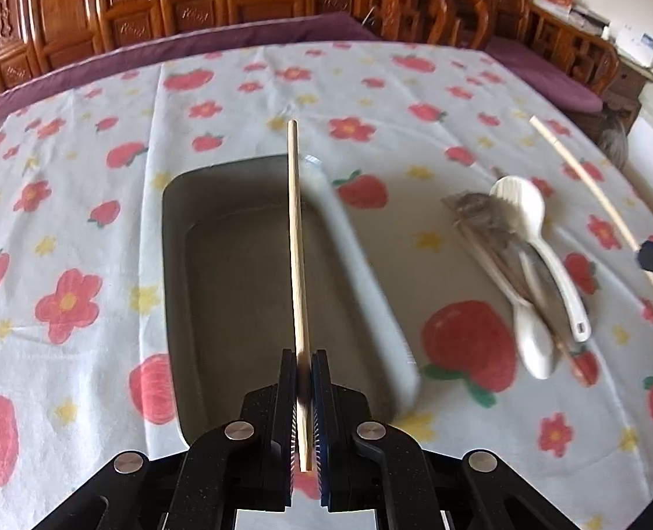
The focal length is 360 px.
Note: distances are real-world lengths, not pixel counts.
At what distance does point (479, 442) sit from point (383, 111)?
15.24 inches

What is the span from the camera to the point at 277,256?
277 millimetres

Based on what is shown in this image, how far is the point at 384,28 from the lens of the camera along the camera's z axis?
91.8 cm

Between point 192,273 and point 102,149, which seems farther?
point 102,149

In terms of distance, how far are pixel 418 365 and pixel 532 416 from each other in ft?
0.328

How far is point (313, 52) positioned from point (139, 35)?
2.670ft

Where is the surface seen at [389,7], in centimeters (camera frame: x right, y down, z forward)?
(19.8, -76.4, 85.1)

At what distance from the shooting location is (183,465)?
0.059 meters

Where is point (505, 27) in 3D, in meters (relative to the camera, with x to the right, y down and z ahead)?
(0.809, -1.050, 1.179)

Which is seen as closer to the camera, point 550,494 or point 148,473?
point 148,473

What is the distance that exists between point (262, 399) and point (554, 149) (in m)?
0.538

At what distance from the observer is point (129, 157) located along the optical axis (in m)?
0.347

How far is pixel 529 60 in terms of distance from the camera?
995 millimetres

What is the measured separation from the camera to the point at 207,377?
21.5 cm

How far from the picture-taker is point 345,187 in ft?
1.095

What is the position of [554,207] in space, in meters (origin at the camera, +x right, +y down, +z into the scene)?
(0.267, -0.068, 0.352)

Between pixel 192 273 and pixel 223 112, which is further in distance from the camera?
pixel 223 112

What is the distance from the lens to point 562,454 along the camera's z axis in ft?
0.639

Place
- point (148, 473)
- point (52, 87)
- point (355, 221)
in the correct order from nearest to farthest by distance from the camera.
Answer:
point (148, 473) < point (355, 221) < point (52, 87)

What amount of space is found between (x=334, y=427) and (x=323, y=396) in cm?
1.2

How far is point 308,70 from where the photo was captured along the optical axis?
49.6cm

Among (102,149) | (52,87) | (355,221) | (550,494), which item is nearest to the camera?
(550,494)

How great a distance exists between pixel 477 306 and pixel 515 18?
1.627m
